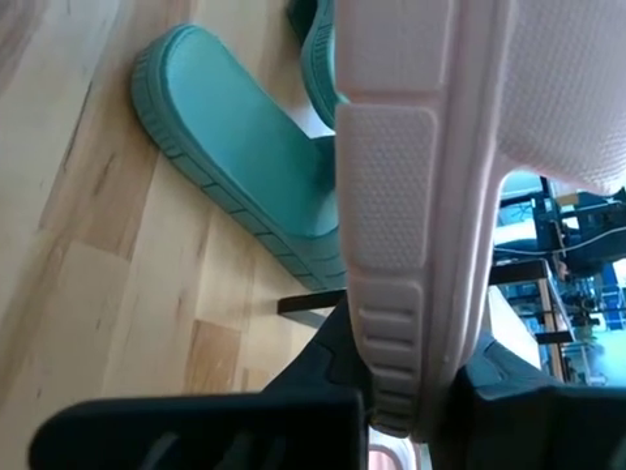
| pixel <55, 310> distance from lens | 7 inches |
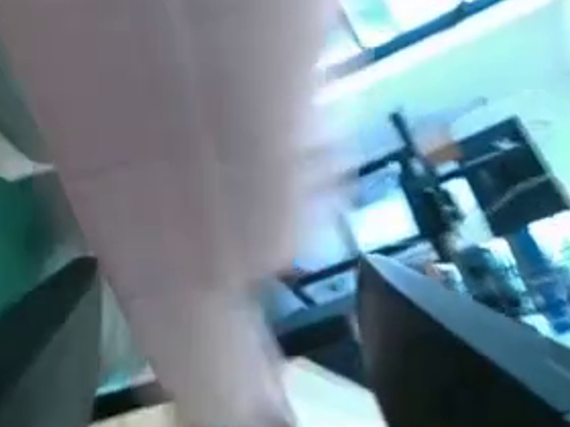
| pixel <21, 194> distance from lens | 13 inches |
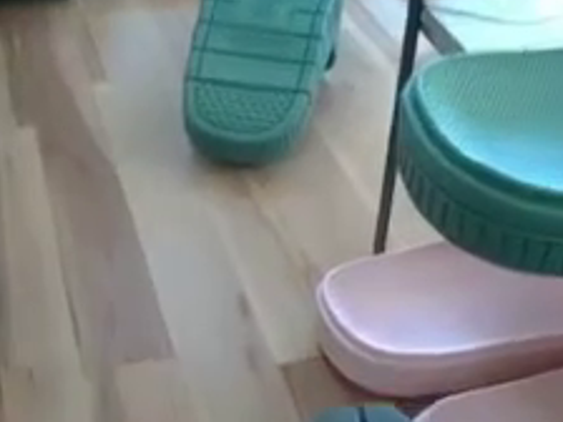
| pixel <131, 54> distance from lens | 25 inches |
